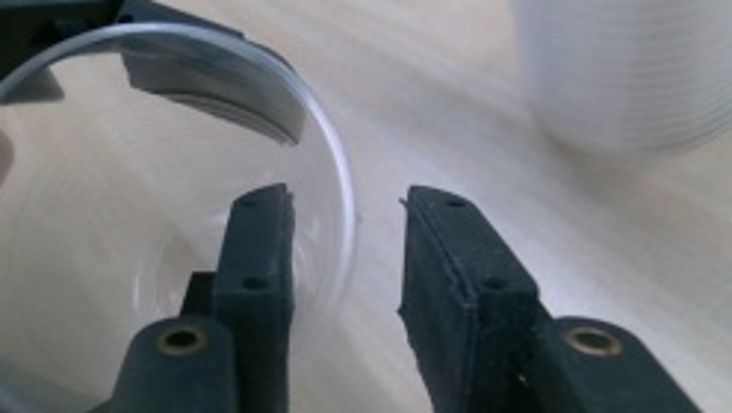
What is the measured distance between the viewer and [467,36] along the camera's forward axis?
249 millimetres

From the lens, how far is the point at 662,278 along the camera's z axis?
18.5 centimetres

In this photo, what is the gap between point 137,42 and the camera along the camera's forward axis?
0.12 meters

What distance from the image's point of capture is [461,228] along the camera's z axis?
94mm

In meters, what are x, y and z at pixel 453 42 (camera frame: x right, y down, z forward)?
(0.032, -0.062, 0.249)

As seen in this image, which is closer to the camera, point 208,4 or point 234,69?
point 234,69

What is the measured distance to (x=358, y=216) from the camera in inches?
8.68

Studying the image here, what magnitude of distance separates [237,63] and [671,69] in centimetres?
11.5

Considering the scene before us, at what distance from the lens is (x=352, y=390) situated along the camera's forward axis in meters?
0.19

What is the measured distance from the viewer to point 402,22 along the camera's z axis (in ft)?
0.86

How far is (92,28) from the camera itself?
11.9 centimetres

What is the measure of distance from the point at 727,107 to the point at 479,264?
0.473ft

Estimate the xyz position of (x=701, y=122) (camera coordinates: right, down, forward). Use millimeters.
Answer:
(94, -24, 194)

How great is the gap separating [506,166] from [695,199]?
5.4 centimetres

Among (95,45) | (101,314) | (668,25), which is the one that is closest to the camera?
(95,45)

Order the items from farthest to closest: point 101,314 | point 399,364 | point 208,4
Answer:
point 208,4, point 101,314, point 399,364

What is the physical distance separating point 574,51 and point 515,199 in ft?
0.17

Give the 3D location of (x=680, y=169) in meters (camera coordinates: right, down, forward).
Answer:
(0.091, -0.011, 0.200)

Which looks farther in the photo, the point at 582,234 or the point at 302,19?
the point at 302,19

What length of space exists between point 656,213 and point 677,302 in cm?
2.7

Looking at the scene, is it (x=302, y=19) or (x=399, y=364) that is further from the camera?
(x=302, y=19)

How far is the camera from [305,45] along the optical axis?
0.27 meters
